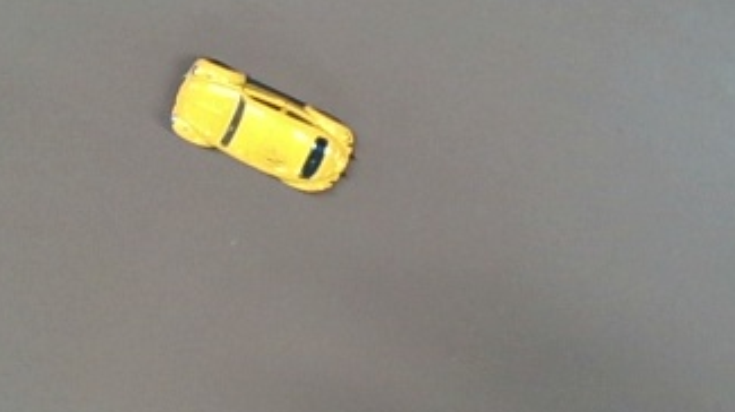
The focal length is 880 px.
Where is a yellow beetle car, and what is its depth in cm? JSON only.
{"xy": [229, 114], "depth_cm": 49.6}
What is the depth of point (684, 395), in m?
0.551
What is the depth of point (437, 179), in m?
0.528
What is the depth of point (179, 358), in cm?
56.9
